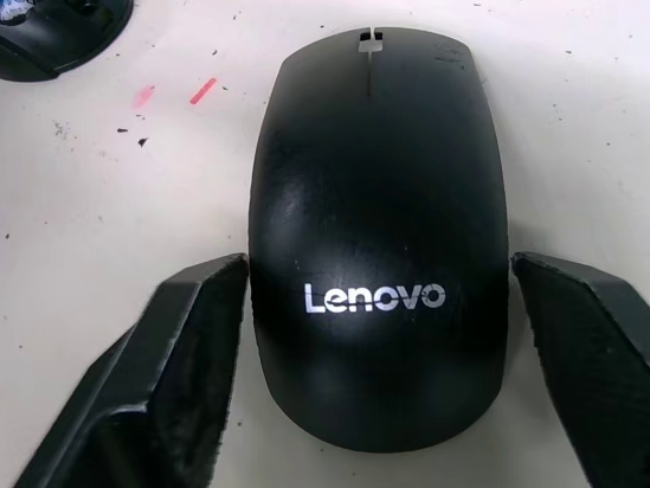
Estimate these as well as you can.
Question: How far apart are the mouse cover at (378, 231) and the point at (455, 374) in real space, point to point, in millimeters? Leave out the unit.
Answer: 31

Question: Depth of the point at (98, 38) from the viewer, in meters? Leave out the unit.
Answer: 0.158

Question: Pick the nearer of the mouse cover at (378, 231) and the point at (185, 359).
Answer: point at (185, 359)

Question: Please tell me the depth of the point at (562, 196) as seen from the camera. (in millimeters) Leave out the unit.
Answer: 111

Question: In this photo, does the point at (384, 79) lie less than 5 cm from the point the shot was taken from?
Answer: Nope.

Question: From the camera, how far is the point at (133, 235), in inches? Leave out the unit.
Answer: 4.9

